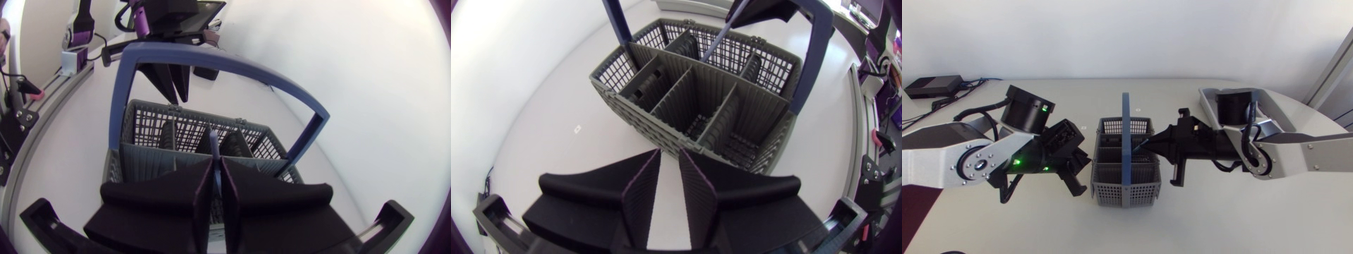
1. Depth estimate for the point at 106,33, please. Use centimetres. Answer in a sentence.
I'd say 180.4 cm.
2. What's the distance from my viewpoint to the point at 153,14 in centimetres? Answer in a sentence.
Its depth is about 15.7 cm.
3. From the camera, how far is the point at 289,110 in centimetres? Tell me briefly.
Depth: 78.9 cm.
